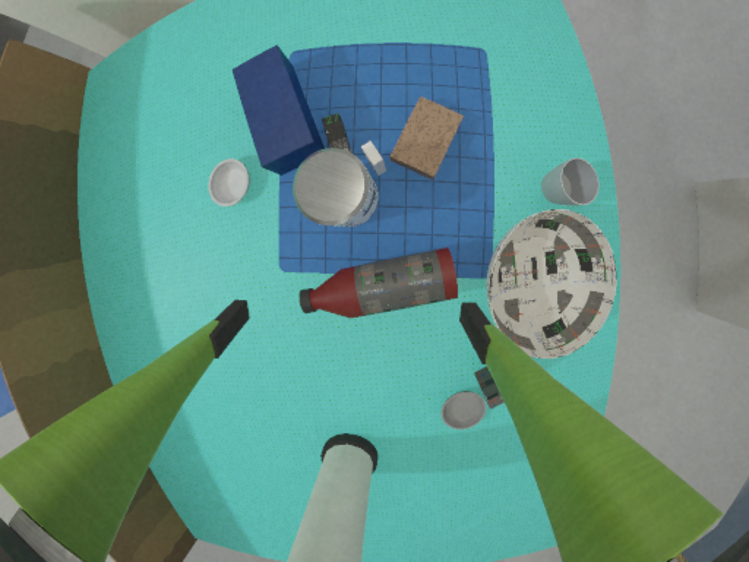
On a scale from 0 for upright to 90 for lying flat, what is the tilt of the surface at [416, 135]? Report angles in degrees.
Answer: approx. 90 degrees
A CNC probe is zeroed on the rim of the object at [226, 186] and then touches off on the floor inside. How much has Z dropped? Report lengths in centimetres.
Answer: approx. 2 cm
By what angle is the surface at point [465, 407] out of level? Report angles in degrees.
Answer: approx. 0 degrees
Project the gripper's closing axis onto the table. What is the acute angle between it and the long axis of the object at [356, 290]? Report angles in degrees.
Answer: approx. 12 degrees
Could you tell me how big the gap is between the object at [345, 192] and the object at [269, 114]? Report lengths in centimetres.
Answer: approx. 3 cm
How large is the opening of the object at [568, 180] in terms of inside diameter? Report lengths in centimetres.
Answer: approx. 5 cm
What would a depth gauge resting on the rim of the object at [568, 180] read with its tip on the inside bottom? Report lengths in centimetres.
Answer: approx. 6 cm
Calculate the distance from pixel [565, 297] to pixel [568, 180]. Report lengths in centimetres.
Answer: approx. 16 cm
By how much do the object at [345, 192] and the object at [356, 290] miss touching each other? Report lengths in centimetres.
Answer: approx. 5 cm
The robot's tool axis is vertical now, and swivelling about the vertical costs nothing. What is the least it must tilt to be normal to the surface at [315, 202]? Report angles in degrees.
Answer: approx. 0 degrees
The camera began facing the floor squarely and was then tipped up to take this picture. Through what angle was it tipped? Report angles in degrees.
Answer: approx. 11 degrees
